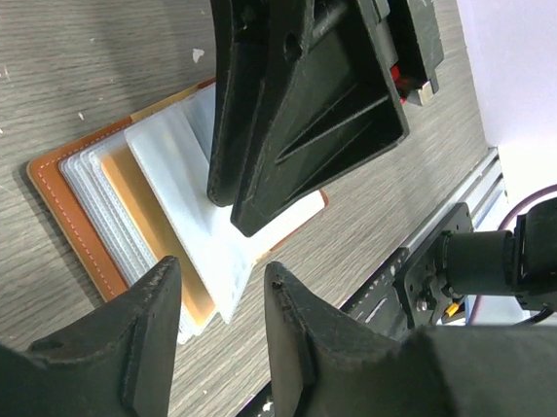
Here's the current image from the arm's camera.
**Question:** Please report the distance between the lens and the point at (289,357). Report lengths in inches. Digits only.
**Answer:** 3.5

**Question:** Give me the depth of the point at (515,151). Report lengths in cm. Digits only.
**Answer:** 66.7

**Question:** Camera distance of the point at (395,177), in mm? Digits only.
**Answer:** 404

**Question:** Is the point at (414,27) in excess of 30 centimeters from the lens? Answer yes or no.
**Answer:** No.

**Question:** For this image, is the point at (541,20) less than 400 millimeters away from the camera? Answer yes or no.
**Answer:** No.

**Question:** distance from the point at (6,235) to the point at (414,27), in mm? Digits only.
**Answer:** 164

